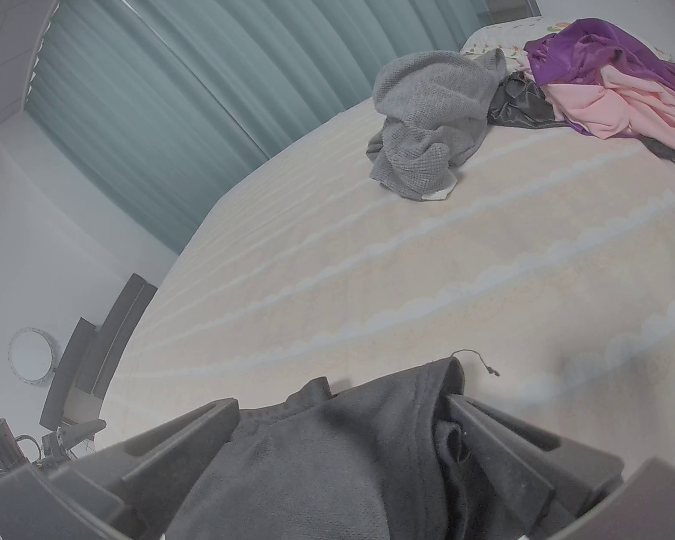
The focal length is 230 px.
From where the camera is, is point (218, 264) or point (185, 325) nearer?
point (185, 325)

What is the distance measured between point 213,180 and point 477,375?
6.334 feet

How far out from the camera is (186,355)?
30.9cm

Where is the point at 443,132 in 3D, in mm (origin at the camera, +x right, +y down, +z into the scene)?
(110, -144, 204)

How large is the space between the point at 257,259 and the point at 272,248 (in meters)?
0.03

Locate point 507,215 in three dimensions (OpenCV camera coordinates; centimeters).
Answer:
(13.9, -4.6, 15.7)

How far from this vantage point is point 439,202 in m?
0.21

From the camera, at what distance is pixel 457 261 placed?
16.0 centimetres

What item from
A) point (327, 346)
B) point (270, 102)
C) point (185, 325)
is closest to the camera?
point (327, 346)

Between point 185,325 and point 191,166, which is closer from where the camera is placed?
point 185,325

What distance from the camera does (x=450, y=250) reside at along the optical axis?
16.9 cm

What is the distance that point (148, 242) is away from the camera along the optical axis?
1.95 metres

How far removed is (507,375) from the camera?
9.7 centimetres

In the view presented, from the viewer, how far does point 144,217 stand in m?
1.81

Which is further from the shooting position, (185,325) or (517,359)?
(185,325)

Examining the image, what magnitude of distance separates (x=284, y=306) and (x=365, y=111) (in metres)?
0.74

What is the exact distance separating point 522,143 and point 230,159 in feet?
5.56

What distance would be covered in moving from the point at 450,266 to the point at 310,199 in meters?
0.29

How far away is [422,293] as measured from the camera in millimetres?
161

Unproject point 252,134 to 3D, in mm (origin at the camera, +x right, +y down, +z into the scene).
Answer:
(-543, -888, 1309)

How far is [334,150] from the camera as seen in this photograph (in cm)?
52.2

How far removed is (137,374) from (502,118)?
88.1 centimetres

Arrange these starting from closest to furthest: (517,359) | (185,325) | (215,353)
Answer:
1. (517,359)
2. (215,353)
3. (185,325)
